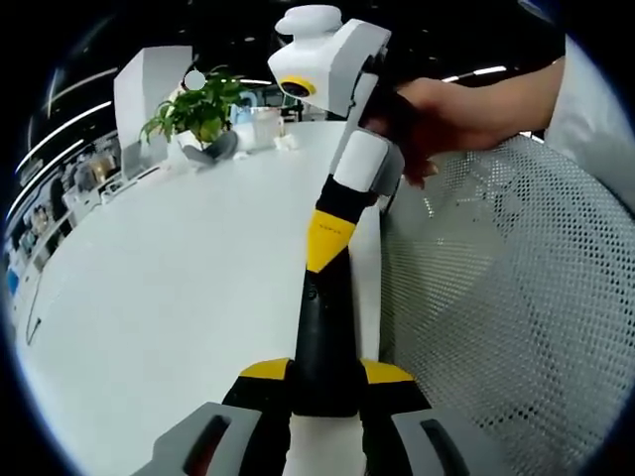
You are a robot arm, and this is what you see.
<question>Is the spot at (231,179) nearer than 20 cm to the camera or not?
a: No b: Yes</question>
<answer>a</answer>
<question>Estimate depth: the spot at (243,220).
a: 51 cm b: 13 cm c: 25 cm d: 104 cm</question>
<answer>c</answer>
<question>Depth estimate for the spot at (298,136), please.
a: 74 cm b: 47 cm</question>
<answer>a</answer>
